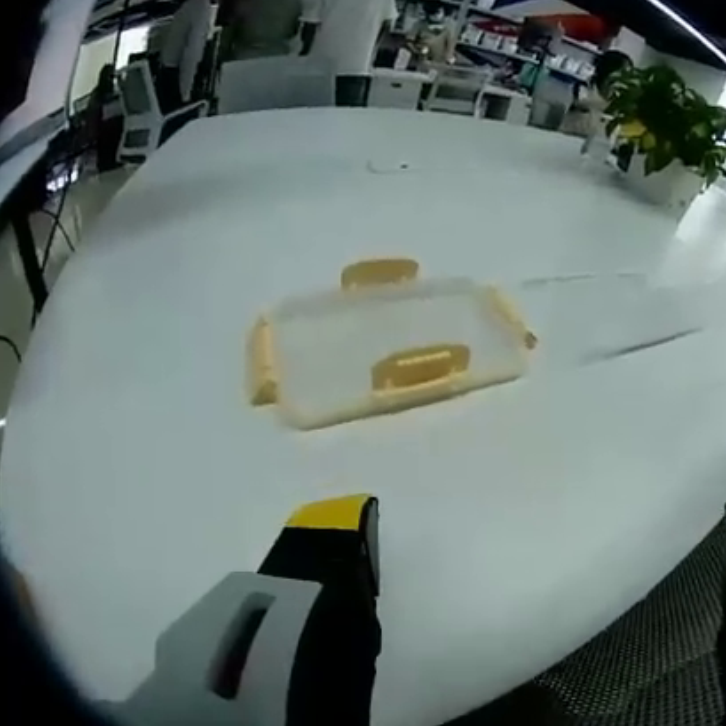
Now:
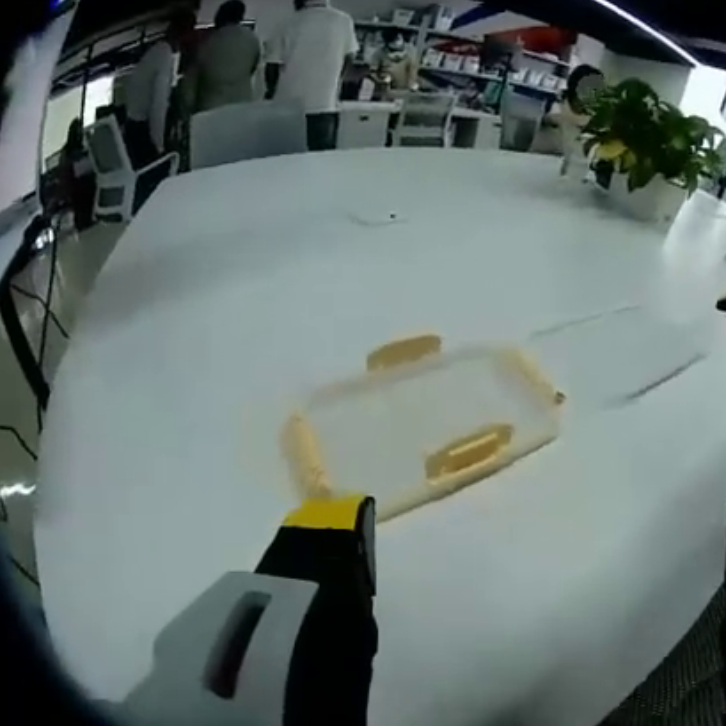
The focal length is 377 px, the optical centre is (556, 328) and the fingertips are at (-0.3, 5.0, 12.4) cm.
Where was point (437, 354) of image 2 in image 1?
[413, 280]
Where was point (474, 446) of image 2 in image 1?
[425, 361]
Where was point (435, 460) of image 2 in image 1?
[381, 369]
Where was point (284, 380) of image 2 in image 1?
[266, 294]
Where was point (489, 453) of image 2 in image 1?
[441, 373]
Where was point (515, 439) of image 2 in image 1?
[473, 366]
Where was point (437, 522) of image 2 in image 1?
[375, 436]
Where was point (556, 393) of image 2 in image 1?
[527, 333]
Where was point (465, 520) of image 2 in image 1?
[407, 441]
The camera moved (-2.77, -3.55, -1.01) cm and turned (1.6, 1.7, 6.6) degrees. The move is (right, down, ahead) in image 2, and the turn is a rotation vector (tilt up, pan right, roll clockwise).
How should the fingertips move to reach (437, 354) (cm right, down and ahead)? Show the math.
Same point in image 1: (413, 280)
Lens distortion: small
With the camera's turn undone = (413, 280) rotated by (-1.6, -1.7, -6.6) degrees = (396, 308)
Parallax in y = 308 - 354 = -46 px
Pixels from centre = 308 - 328 = -20 px
Depth = (focal length × move down - pixels from centre × move ahead) / parallax = (377 × (-3.55) - (-20) × (-1.01)) / (-46) = (-1338.35 - 20.2) / (-46) = -1358.55 / (-46) = 29.5 cm
Right of the camera ≈ -9.7 cm
Down from the camera ≈ 2.1 cm
Offset = (right, down, depth) - fingertips = (-9.7, 2.1, 29.5) - (-0.3, 5.0, 12.4) = (-9.4, -2.9, 17.1) cm
Would closing now pinch that exact spot? no
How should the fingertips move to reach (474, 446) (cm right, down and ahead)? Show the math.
Same point in image 1: (425, 361)
Lens distortion: too large to triangulate
Depth ≈ 20.4 cm
Right of the camera ≈ -4.6 cm
Down from the camera ≈ 6.7 cm
Offset = (right, down, depth) - fingertips = (-4.6, 6.7, 20.4) - (-0.3, 5.0, 12.4) = (-4.3, 1.7, 8.0) cm
Would closing now pinch that exact spot? no
